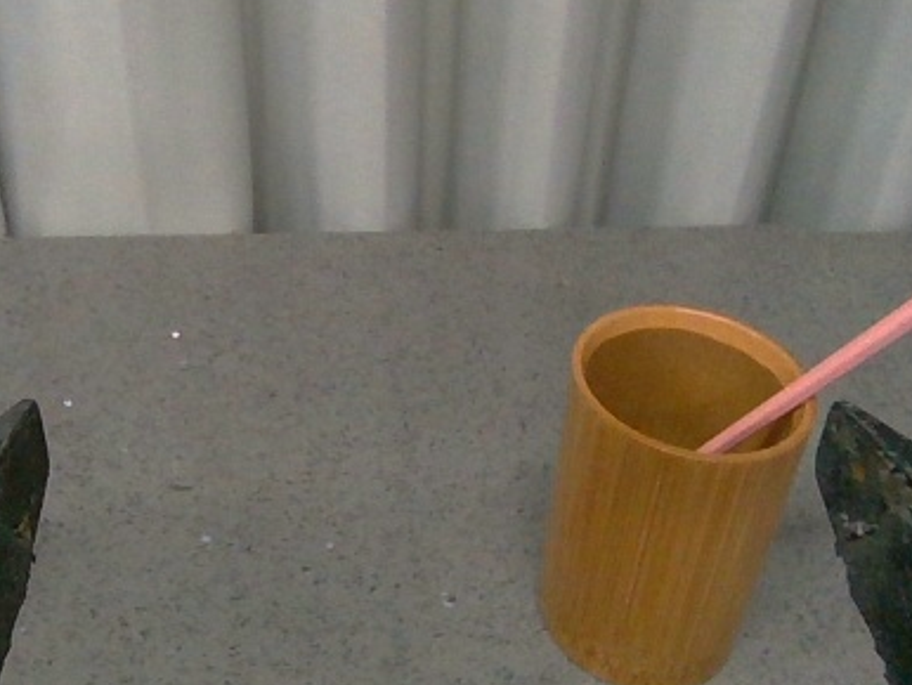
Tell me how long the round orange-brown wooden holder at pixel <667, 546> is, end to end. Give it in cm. 14.9cm
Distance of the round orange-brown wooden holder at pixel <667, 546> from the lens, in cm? 32.5cm
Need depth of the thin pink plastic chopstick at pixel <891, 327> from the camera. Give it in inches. 11.8in
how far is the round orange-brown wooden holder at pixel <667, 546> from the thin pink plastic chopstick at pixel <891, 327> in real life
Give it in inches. 4.1in
